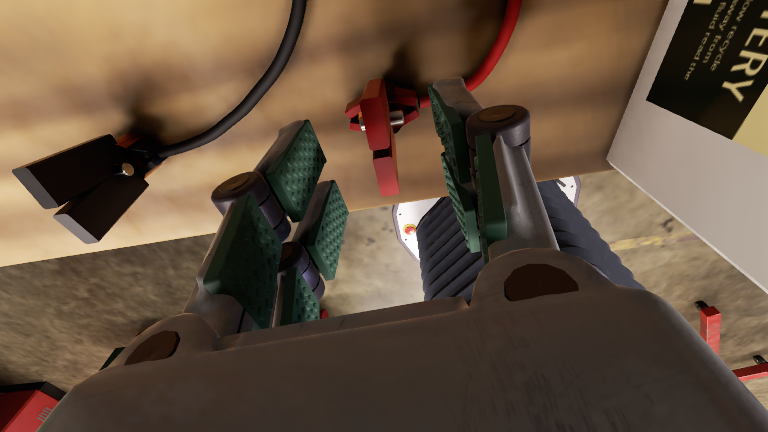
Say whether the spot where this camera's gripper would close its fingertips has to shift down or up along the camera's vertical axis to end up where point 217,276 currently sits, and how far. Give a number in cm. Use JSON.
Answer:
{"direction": "down", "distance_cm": 2.8}

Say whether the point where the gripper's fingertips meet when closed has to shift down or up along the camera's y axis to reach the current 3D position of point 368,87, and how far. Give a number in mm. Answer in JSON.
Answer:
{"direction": "up", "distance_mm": 45}

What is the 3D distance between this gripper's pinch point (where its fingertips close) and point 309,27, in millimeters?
106

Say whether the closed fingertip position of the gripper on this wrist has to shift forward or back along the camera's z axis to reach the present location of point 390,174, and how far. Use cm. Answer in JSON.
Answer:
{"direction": "forward", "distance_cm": 2.0}

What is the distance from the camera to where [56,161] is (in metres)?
0.161

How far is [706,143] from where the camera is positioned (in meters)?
0.145

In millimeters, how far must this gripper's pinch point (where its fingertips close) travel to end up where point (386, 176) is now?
21

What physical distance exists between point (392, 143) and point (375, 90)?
28mm

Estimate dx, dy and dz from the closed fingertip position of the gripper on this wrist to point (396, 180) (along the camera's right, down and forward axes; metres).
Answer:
(0.006, 0.000, 0.022)

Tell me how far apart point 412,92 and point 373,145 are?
6.4cm

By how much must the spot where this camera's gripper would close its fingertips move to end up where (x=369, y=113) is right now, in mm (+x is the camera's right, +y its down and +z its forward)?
(-6, -26, 3)

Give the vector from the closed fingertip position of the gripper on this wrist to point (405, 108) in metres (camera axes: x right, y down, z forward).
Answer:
(0.013, -0.044, 0.051)

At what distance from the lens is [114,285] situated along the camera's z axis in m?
1.627

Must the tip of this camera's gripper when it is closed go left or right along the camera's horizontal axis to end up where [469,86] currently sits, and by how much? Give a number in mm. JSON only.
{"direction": "right", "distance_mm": 49}

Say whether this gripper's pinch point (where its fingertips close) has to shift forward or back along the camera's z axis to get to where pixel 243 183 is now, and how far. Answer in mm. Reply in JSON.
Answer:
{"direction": "back", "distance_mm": 37}

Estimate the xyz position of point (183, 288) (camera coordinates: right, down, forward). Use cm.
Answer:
(-104.3, 37.7, 163.9)

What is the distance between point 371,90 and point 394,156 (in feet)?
0.110

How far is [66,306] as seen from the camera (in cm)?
173.4

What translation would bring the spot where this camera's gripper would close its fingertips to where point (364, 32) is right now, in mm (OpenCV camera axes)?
(-10, -85, 46)

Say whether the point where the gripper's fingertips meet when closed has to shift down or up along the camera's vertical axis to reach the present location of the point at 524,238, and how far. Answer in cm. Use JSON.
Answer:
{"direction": "down", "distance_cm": 2.0}
